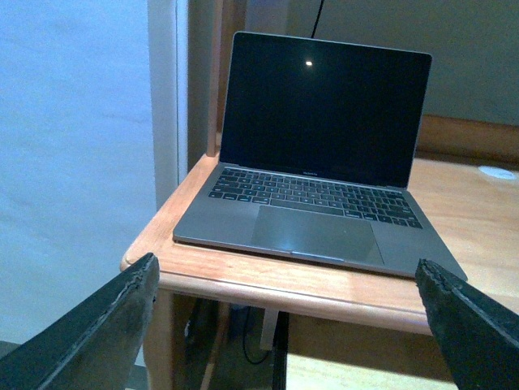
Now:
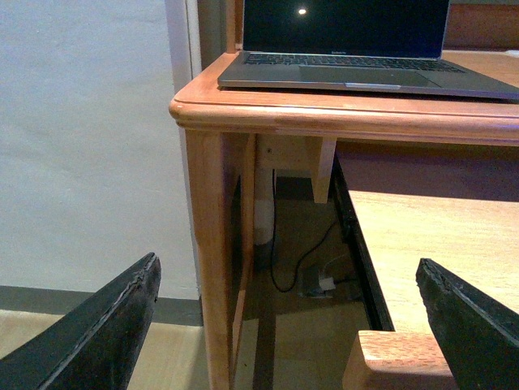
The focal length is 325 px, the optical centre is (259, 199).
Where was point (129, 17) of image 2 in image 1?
[118, 116]
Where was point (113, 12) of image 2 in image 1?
[104, 110]
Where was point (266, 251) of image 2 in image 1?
[241, 317]
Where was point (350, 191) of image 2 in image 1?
[290, 355]
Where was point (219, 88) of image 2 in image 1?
[173, 239]
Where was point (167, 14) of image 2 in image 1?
[154, 116]
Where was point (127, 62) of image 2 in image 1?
[113, 153]
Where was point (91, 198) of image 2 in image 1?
[67, 265]
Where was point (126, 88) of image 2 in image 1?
[109, 175]
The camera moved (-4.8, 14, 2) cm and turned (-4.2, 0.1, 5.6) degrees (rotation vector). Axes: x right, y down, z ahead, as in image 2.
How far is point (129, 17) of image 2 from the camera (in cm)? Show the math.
Same point in image 1: (118, 116)
Lens distortion: small
Corrected for the turn = (118, 116) rotated by (4.2, -0.1, -5.6) degrees = (106, 105)
Disparity in y = 105 - 17 = 88 px
Pixels from centre = 105 - 199 = -94 px
Depth = (focal length * move down - pixels from centre * move ahead) / disparity = (325 * 14 - (-94) * 2) / 88 = (4550 - (-188)) / 88 = 4738 / 88 = 53.8 cm
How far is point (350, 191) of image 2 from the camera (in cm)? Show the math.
Same point in image 1: (290, 355)
Lens distortion: small
Corrected for the turn = (290, 355) rotated by (4.2, -0.1, -5.6) degrees = (302, 323)
Disparity in y = 323 - 191 = 132 px
Pixels from centre = 323 - 199 = 124 px
Depth = (focal length * move down - pixels from centre * move ahead) / disparity = (325 * 14 - 124 * 2) / 132 = (4550 - 248) / 132 = 4302 / 132 = 32.6 cm
